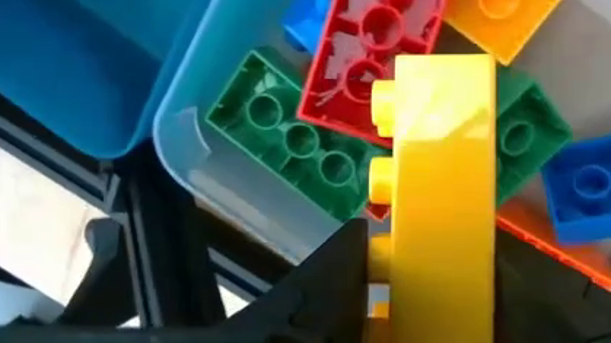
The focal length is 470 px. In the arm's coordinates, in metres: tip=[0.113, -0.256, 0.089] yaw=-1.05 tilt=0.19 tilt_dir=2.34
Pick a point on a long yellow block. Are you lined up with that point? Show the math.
Long yellow block: pixel (441, 221)
Where the gripper would land: (408, 241)
Offset right in the image ≈ 0.007 m
Offset up in the image ≈ 0.017 m
Image right, in the arm's axes = (cos(yaw), sin(yaw)) = (cos(-1.05), sin(-1.05)) = (0.498, -0.867)
Image up, in the arm's axes = (-sin(yaw), cos(yaw)) = (0.867, 0.498)
Move = offset right · image right + offset up · image up = 0.007 · (0.498, -0.867) + 0.017 · (0.867, 0.498) = (0.018, 0.002) m
New position = tip + move = (0.113, -0.256) + (0.018, 0.002) = (0.131, -0.254) m
Length of the move = √(0.018² + 0.002²) = 0.018 m
Lined up (within 0.02 m)? 0.018 < 0.02, so yes
